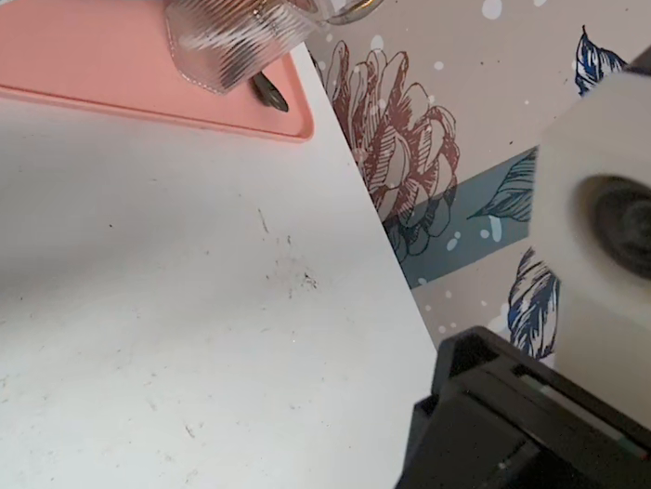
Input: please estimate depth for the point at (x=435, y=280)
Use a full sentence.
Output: Relative to the camera, the point at (x=435, y=280) sits at a depth of 78.4 cm.
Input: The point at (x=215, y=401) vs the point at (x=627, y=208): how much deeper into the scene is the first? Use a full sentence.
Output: From the viewpoint, the point at (x=215, y=401) is farther than the point at (x=627, y=208) by approximately 32.0 cm.
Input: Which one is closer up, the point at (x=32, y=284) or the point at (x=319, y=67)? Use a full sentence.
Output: In the depth comparison of the point at (x=32, y=284) and the point at (x=319, y=67), the closer one is the point at (x=32, y=284).
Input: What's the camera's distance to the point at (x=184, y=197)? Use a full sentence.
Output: Seen from the camera, the point at (x=184, y=197) lies at a depth of 46.2 cm.
